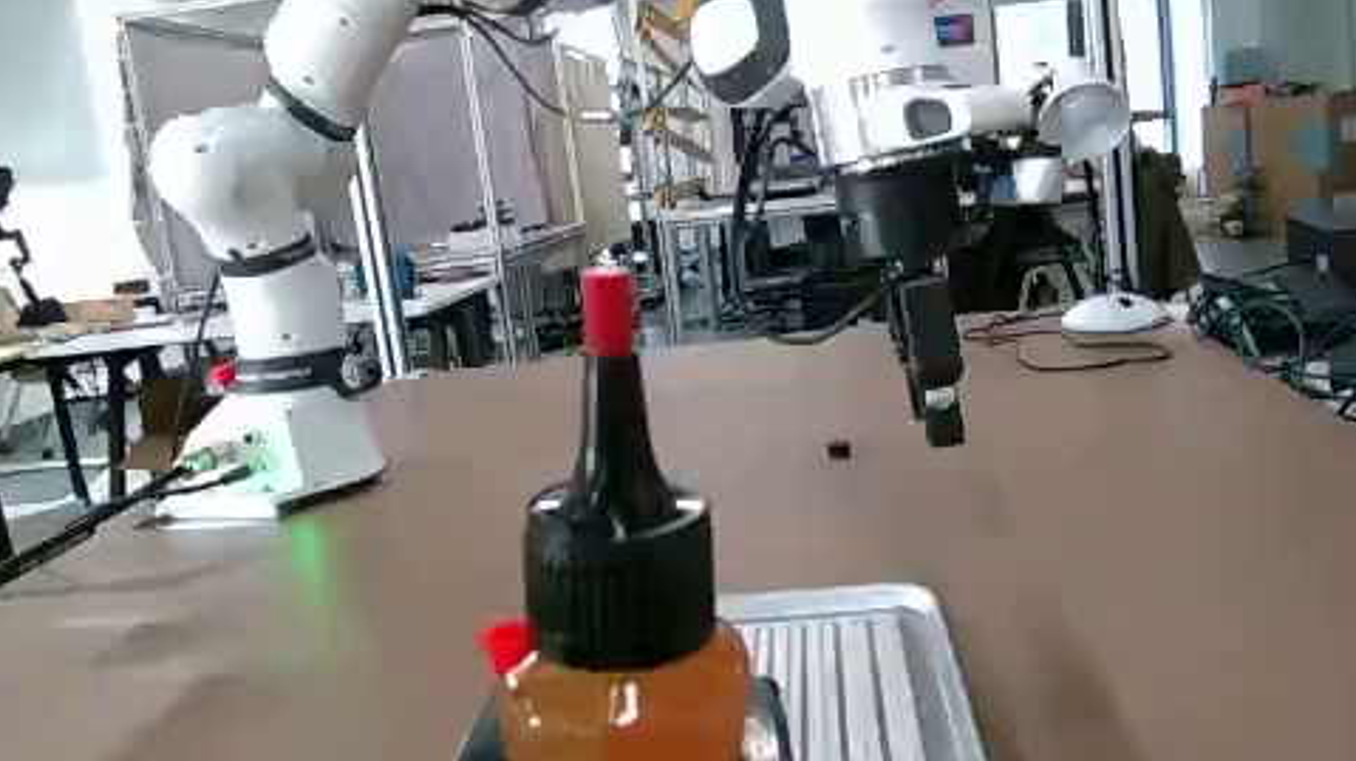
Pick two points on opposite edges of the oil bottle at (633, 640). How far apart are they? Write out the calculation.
Actual size ~ 2.3 cm
Edges: (533, 640), (740, 640)
Size in the image = 740 - 533 = 207 px
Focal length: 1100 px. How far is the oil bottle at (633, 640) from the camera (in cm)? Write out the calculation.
Depth = focal length * actual size / size in the image = 1100 * 2.3 / 207 = 12.2 cm
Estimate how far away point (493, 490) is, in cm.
107.3
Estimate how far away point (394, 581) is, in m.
0.86
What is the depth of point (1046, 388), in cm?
119.5
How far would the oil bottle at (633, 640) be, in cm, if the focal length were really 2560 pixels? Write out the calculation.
Depth = focal length * actual size / size in the image = 2560 * 2.3 / 207 = 28.4 cm
